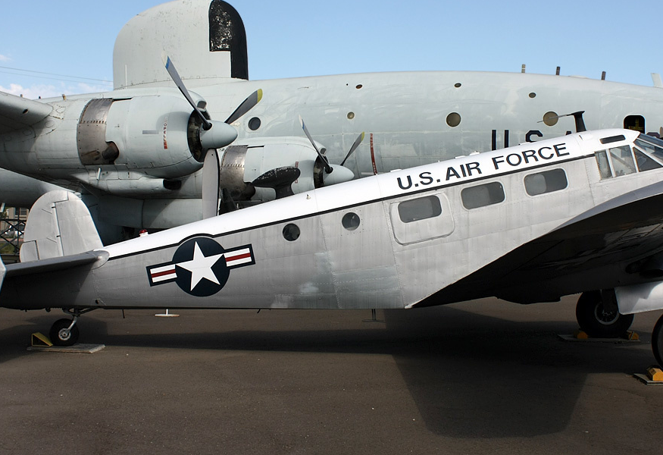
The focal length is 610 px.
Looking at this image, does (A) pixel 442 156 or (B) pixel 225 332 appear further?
(A) pixel 442 156

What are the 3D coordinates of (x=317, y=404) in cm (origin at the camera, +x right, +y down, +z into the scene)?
(-14, 177, 612)

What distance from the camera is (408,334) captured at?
33.3 ft

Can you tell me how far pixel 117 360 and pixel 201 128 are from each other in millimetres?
5375

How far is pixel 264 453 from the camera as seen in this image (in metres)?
4.80

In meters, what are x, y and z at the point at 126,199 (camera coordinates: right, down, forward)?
(-4.49, -0.62, 13.64)

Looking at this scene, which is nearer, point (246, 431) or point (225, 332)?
point (246, 431)

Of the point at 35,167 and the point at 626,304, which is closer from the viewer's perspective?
the point at 626,304

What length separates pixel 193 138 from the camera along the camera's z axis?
12.0 meters

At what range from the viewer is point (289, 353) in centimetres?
857

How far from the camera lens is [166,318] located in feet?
39.7

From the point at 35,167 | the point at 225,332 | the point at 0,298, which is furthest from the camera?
the point at 35,167

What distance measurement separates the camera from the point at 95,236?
861 cm

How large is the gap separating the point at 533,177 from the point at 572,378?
7.80 ft

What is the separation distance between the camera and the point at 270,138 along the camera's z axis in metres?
13.5

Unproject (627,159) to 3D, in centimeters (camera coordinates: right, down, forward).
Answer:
(351, -81, 716)

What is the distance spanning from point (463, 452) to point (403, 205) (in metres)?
3.20

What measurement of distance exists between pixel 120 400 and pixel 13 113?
8.21 m

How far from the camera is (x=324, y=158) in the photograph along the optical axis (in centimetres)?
1293

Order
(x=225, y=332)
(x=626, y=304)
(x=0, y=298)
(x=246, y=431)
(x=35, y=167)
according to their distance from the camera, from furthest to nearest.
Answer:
1. (x=35, y=167)
2. (x=225, y=332)
3. (x=0, y=298)
4. (x=626, y=304)
5. (x=246, y=431)

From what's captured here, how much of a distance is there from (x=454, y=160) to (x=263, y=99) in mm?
8359

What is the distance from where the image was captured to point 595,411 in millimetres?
5749

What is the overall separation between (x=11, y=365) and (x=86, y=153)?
558 cm
